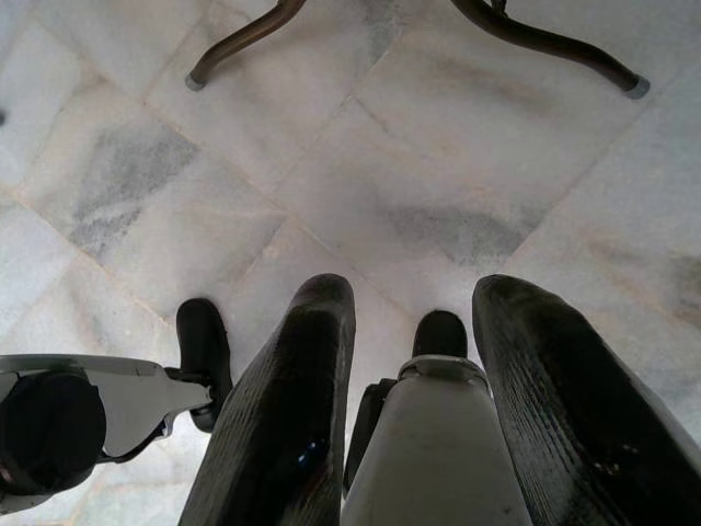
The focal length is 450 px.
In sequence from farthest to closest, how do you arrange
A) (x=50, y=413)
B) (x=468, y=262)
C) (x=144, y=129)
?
(x=144, y=129), (x=468, y=262), (x=50, y=413)

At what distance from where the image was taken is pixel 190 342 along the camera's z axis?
24.64 inches

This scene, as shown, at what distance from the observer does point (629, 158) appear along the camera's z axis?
0.58m

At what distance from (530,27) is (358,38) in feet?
0.85

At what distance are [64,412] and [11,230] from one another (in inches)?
22.48

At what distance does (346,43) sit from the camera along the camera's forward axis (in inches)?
25.60

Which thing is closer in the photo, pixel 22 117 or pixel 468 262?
pixel 468 262

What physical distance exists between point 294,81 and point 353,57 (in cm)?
9.5

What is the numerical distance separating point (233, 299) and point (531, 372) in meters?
0.62

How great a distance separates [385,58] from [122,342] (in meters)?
0.59

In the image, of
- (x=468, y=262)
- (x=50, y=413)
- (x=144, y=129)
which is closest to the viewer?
(x=50, y=413)

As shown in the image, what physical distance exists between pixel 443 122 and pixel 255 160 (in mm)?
282

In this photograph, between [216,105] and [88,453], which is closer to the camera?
[88,453]

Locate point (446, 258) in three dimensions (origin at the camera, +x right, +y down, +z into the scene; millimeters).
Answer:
(133, 0, 614)

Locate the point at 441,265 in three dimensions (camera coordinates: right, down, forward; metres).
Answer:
(0.127, 0.011, 0.614)

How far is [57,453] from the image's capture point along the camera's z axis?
30.7cm

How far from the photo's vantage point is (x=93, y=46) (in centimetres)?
73.1

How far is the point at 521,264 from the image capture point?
59.8 centimetres

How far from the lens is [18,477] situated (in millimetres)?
284

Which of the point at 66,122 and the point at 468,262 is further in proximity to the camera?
the point at 66,122

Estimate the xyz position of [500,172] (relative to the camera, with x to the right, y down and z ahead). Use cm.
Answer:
(20.6, -11.8, 60.7)

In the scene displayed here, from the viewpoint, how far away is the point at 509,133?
1.992 feet

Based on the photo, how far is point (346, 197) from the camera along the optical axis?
2.097 feet
